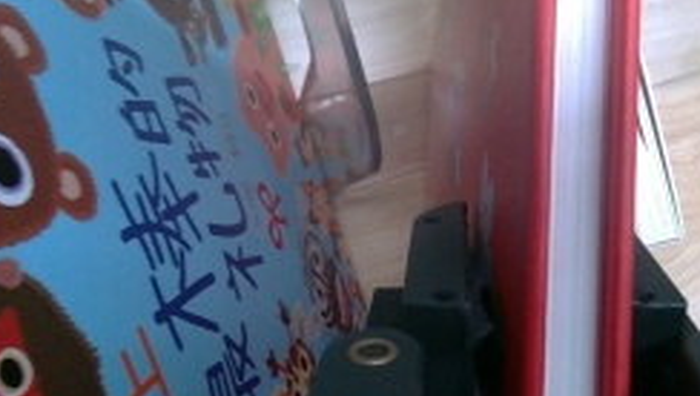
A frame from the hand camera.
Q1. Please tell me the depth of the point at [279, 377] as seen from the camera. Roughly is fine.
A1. 181 millimeters

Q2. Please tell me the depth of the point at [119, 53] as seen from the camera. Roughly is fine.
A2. 155 millimeters

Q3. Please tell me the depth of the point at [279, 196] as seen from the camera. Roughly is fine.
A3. 230 millimeters

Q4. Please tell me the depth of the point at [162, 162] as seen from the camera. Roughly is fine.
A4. 158 millimeters

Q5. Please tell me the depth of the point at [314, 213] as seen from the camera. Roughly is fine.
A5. 265 millimeters

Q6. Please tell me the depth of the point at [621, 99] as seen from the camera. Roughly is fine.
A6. 67 millimeters

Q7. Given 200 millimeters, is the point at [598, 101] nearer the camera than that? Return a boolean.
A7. true

